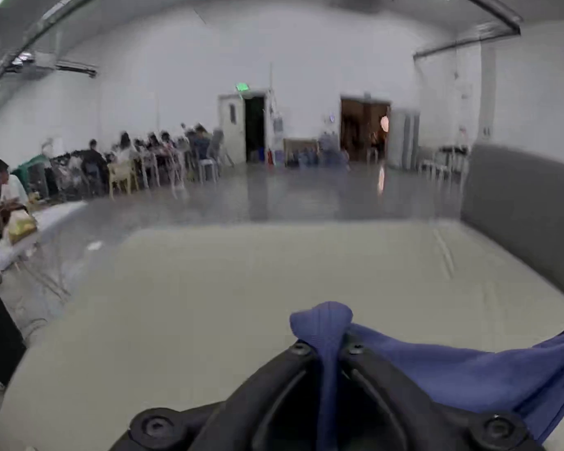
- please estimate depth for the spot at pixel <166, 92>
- 226.9 inches
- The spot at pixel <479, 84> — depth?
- 174.3 inches
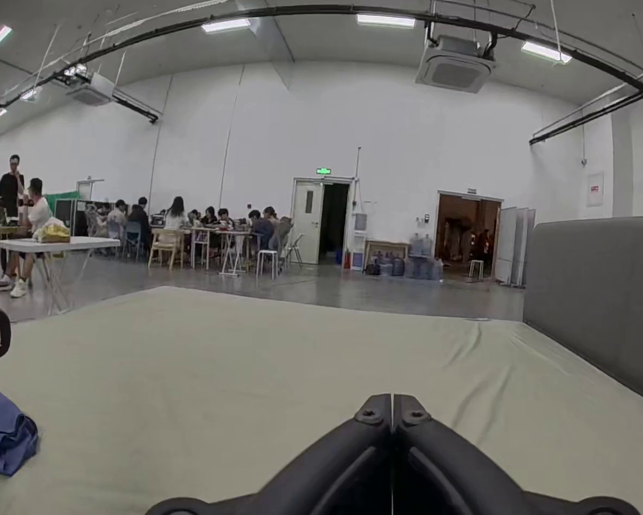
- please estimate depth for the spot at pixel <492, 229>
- 280.5 inches
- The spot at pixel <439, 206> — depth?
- 284.7 inches
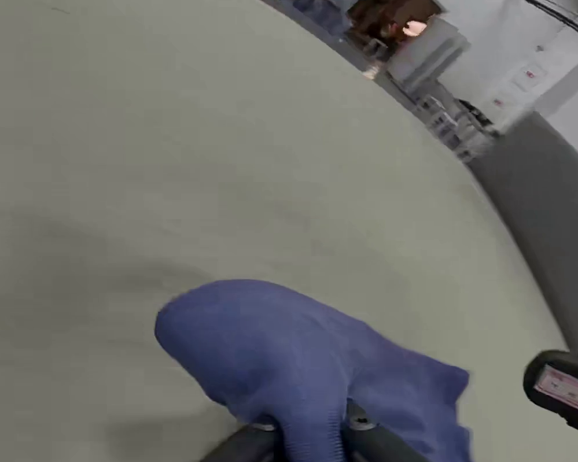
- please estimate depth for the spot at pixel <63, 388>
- 5.2 inches
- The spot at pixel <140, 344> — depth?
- 6.7 inches
